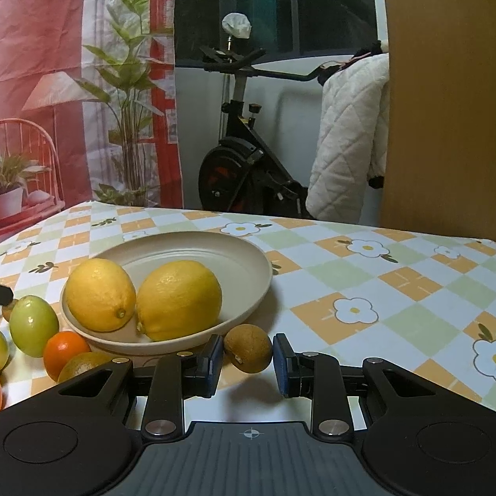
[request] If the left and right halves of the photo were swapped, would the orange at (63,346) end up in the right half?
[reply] yes
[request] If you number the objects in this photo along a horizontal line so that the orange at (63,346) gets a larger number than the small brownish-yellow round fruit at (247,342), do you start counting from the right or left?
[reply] right
